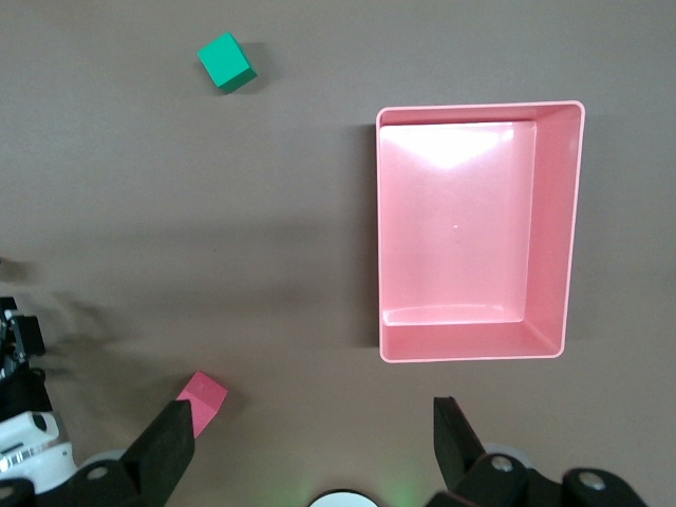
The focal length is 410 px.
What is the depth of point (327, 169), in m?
0.582
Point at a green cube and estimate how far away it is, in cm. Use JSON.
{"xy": [226, 63], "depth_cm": 50.4}
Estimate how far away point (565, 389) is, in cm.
65.2
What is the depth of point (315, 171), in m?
0.582
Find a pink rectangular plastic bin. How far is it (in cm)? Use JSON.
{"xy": [477, 180], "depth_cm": 57.9}
